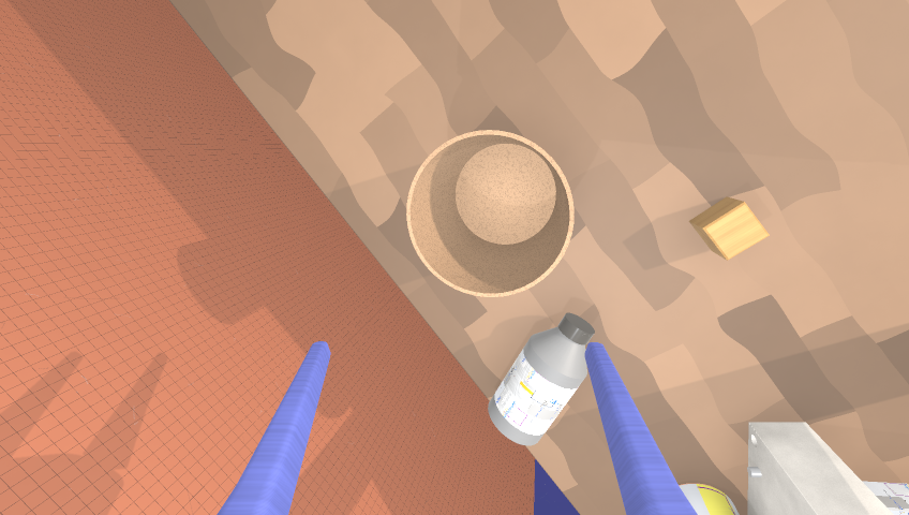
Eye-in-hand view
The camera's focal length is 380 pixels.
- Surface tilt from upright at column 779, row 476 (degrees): 0
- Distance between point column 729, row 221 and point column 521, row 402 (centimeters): 22.9
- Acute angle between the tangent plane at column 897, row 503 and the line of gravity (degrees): 1
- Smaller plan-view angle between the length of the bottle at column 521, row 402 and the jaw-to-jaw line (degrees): 64
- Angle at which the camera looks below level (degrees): 70
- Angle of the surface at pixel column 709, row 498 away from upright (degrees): 0
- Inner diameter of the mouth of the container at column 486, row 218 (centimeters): 10.2
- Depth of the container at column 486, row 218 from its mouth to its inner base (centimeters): 12.0
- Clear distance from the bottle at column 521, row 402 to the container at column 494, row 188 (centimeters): 7.0
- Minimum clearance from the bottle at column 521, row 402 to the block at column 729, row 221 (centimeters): 11.9
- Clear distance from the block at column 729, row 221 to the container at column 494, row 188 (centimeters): 11.0
